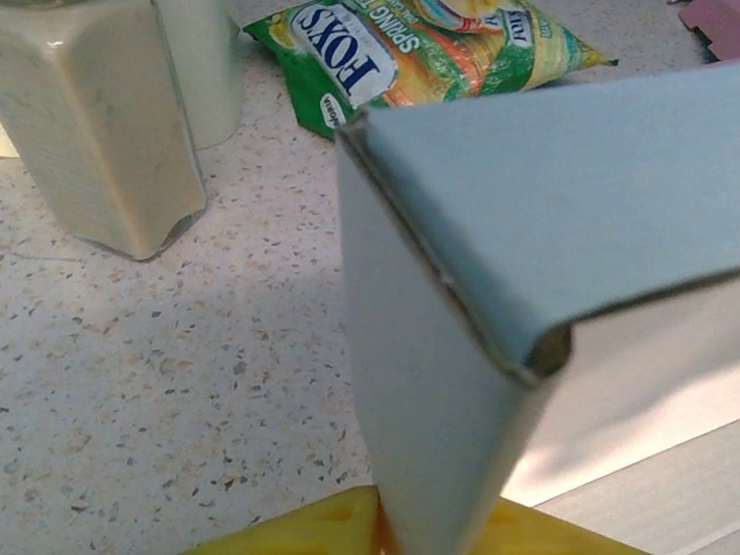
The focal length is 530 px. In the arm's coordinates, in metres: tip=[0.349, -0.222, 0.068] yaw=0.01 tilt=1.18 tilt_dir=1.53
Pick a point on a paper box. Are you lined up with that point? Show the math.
Paper box: pixel (598, 274)
Where the gripper would land if lowered vertically: (418, 517)
Offset right in the image ≈ 0.008 m
Offset up in the image ≈ -0.001 m
Image right, in the arm's axes = (cos(yaw), sin(yaw)) = (cos(0.01), sin(0.01)) = (1.000, 0.010)
Image up, in the arm's axes = (-sin(yaw), cos(yaw)) = (-0.010, 1.000)
Move = offset right * image right + offset up * image up = 0.008 * (1.000, 0.010) + (-0.001) * (-0.010, 1.000) = (0.008, -0.001) m
Target = tip + move = (0.349, -0.222) + (0.008, -0.001) = (0.357, -0.223) m
Distance to move = sqrt(0.008^2 + (-0.001)^2) = 0.008 m
Lined up (within 0.02 m)? 0.008 < 0.02, so yes
